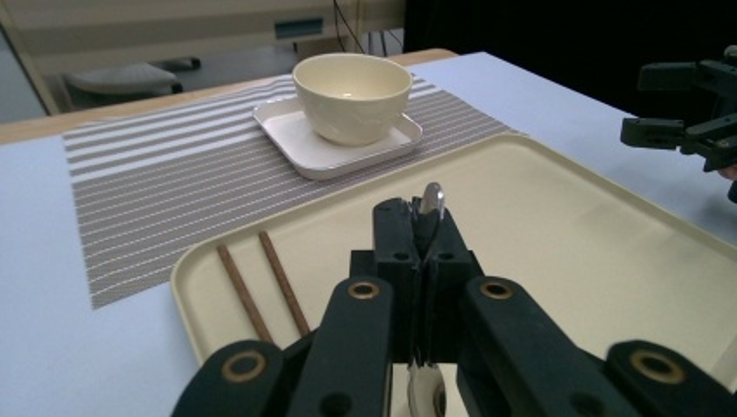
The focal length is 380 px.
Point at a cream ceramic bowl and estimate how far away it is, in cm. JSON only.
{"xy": [353, 86], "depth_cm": 43.3}
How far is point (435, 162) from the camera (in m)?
0.37
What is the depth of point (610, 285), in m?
0.28
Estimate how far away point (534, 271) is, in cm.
28.3
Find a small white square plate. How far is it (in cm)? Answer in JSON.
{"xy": [324, 160], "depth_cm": 37.7}
